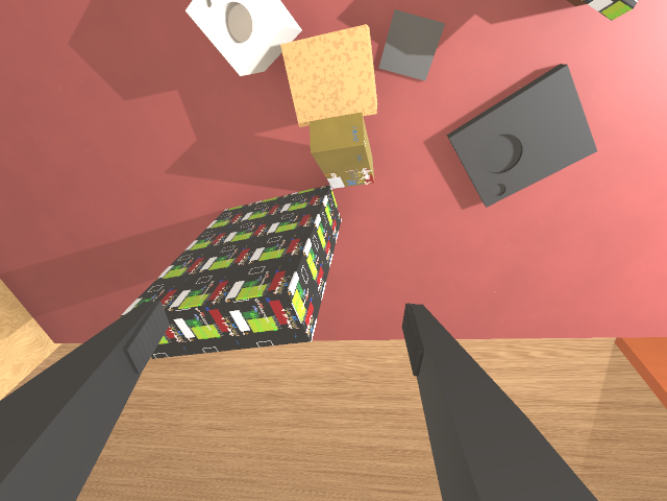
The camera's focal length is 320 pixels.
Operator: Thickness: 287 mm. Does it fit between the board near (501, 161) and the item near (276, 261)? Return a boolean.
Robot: false
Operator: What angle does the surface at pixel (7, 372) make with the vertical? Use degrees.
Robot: 0
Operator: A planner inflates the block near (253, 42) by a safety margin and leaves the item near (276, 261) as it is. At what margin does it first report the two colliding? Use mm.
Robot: 140
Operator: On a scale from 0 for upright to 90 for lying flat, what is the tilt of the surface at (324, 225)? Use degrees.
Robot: 0
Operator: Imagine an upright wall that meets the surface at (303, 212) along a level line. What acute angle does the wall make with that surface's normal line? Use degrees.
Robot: 90
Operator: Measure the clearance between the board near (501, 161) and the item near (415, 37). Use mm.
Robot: 62
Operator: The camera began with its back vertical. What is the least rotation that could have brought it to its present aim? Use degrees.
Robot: 57
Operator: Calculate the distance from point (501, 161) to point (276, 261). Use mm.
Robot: 273
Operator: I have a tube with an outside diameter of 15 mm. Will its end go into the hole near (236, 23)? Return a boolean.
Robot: true
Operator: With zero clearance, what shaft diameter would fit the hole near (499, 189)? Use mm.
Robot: 15
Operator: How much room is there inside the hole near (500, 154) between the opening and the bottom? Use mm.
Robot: 5
